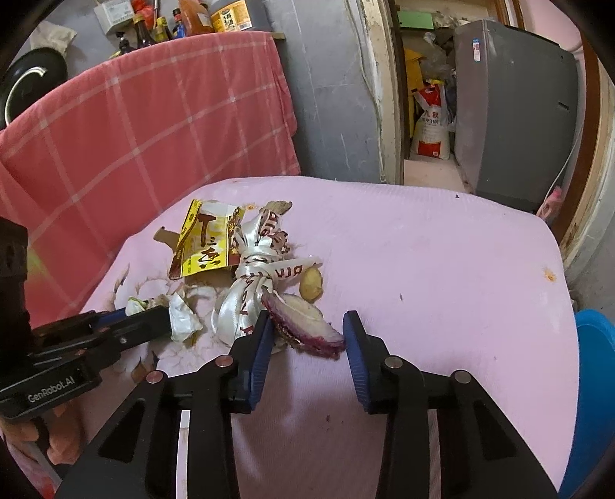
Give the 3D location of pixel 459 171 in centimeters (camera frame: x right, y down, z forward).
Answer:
(86.1, -47.8, 105.7)

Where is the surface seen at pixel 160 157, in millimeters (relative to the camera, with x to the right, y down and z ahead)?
(-206, -141, 269)

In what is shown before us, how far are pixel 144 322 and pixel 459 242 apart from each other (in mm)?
215

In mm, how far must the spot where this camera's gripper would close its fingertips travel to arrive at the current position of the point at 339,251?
57

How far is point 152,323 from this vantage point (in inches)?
4.74

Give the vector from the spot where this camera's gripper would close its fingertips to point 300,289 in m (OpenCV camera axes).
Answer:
(-0.004, -0.016, 0.016)

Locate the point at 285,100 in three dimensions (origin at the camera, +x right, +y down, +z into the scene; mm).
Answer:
(-48, -370, 473)

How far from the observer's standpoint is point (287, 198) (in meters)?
0.23

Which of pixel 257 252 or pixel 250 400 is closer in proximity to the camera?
pixel 250 400

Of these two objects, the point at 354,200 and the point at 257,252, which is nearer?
the point at 257,252

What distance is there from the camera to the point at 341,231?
17.8cm

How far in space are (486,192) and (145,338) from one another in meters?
1.18

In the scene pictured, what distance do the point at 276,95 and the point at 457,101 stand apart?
3.589 feet

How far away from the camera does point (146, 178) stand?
262mm

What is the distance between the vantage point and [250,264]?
0.14 metres

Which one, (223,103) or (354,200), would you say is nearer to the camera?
(354,200)

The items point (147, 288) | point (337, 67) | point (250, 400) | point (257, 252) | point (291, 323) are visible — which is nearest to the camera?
point (250, 400)

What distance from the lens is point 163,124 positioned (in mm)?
251

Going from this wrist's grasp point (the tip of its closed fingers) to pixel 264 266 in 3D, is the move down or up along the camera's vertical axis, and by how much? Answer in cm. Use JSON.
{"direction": "up", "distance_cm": 3.0}

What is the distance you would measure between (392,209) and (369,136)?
1.532 ft

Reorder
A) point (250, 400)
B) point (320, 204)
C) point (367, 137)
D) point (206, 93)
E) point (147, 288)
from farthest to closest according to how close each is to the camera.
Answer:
point (367, 137) > point (206, 93) > point (320, 204) > point (147, 288) > point (250, 400)

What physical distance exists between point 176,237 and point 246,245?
64mm

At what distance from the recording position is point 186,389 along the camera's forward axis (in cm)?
6.6

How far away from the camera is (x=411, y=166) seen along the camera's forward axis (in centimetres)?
119.9

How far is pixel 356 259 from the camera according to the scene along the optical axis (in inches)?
6.06

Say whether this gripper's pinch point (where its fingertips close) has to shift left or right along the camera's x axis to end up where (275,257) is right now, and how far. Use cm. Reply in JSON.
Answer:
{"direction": "left", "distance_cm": 2.0}

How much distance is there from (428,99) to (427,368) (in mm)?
1479
